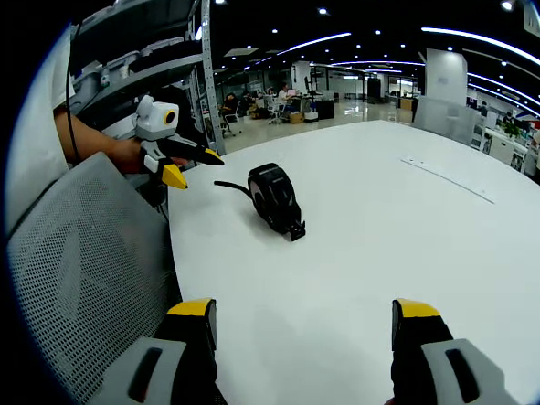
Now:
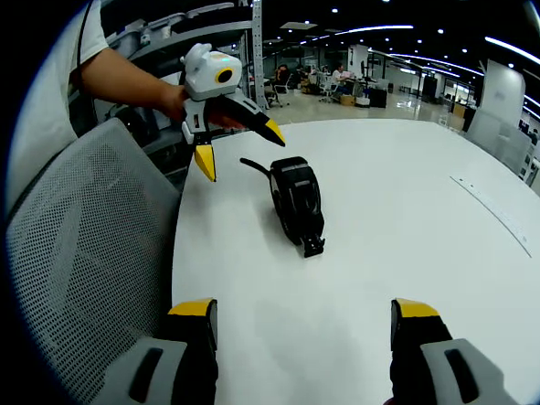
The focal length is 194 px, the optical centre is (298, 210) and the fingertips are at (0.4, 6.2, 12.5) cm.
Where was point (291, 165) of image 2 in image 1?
[265, 169]
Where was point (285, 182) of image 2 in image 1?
[264, 182]
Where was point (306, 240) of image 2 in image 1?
[290, 227]
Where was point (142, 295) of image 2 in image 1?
[150, 311]
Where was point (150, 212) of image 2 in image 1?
[144, 235]
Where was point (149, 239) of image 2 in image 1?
[148, 260]
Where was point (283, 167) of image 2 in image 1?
[260, 172]
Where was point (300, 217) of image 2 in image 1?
[281, 207]
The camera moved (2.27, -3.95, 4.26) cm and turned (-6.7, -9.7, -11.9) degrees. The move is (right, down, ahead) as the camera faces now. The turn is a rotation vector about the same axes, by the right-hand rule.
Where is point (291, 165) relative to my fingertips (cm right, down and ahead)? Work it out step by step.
Match in image 1: (265, 169)
Lens distortion: small
With the camera's turn undone = (265, 169) rotated by (6.7, 9.7, 11.9) degrees = (309, 143)
Parallax in y = 143 - 165 = -22 px
Pixels from centre = 143 - 210 = -67 px
Depth = (focal length * move down - pixels from centre * move ahead) / parallax = (194 * (-3.95) - (-67) * 4.26) / (-22) = (-766.3 - (-285.42)) / (-22) = -480.88 / (-22) = 21.9 cm
Right of the camera = (x - centre x) * depth / focal length = (291 - 298) * 21.9 / 194 = -0.8 cm
Down from the camera = (y - centre y) * depth / focal length = (165 - 210) * 21.9 / 194 = -5.1 cm
Offset = (right, down, depth) - fingertips = (-0.8, -5.1, 21.9) - (0.4, 6.2, 12.5) = (-1.2, -11.3, 9.4) cm
Would the fingertips close on that exact spot? no
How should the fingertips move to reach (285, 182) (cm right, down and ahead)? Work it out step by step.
Match in image 1: (264, 182)
Lens distortion: small
With the camera's turn undone = (264, 182) rotated by (6.7, 9.7, 11.9) degrees = (305, 156)
Parallax in y = 156 - 182 = -26 px
Pixels from centre = 156 - 210 = -54 px
Depth = (focal length * move down - pixels from centre * move ahead) / parallax = (194 * (-3.95) - (-54) * 4.26) / (-26) = (-766.3 - (-230.04)) / (-26) = -536.26 / (-26) = 20.6 cm
Right of the camera = (x - centre x) * depth / focal length = (285 - 298) * 20.6 / 194 = -1.4 cm
Down from the camera = (y - centre y) * depth / focal length = (182 - 210) * 20.6 / 194 = -3.0 cm
Offset = (right, down, depth) - fingertips = (-1.4, -3.0, 20.6) - (0.4, 6.2, 12.5) = (-1.8, -9.2, 8.1) cm
Would the fingertips close on that exact spot? no
